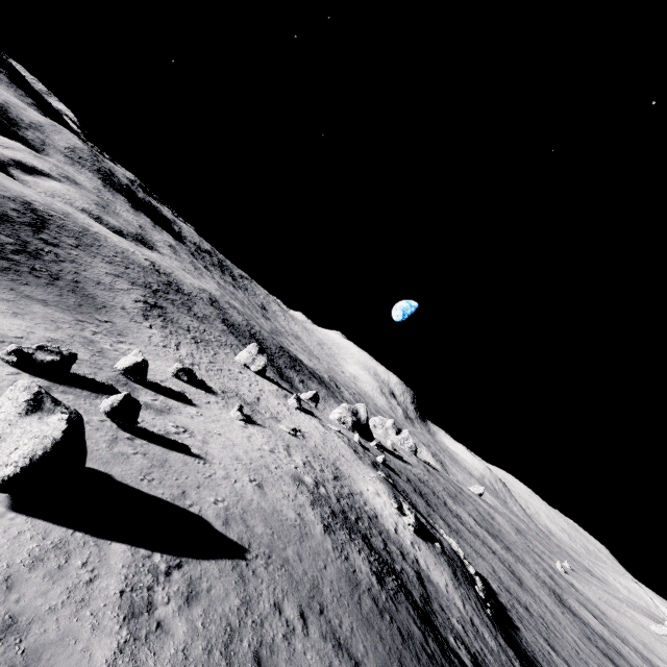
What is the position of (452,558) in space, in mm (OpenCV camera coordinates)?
(12143, 22855, 33938)

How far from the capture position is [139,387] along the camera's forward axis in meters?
24.9

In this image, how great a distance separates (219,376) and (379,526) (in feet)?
95.6

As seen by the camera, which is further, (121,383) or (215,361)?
(215,361)

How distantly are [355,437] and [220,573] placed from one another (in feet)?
158

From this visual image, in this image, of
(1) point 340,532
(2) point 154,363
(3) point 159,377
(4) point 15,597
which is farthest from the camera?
(2) point 154,363

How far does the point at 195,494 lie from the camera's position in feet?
44.5

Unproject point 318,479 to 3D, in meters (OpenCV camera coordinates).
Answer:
(-1.20, 11.67, 26.58)

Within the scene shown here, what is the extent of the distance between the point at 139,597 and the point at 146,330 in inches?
1712

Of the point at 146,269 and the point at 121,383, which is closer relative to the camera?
the point at 121,383

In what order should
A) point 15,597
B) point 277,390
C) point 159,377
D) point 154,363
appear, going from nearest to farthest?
point 15,597 < point 159,377 < point 154,363 < point 277,390

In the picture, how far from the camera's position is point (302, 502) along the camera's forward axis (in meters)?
19.8

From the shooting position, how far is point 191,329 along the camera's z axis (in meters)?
60.2

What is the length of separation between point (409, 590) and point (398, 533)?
9.28 meters

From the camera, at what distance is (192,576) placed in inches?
374

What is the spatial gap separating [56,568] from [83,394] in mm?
12734

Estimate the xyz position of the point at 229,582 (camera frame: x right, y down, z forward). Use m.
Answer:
(-3.19, 7.65, 10.26)

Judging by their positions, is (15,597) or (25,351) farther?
(25,351)

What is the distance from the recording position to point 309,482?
24703mm

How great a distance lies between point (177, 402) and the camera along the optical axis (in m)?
26.5

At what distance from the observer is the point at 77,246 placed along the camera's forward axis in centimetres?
5253

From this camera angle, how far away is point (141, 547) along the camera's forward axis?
9383 mm

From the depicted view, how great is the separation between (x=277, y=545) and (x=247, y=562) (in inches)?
94.1
